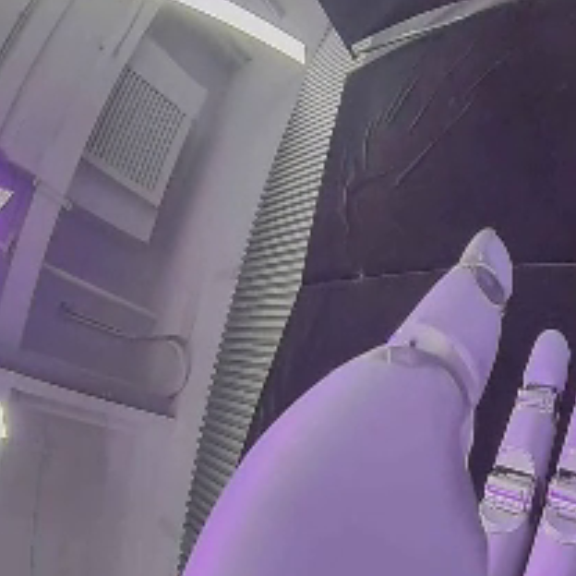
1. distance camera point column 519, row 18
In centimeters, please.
90.4
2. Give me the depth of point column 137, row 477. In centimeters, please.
161.5
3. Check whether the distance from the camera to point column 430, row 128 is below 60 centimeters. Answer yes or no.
no
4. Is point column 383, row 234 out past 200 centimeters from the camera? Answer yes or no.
no
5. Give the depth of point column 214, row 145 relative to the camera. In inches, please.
78.8
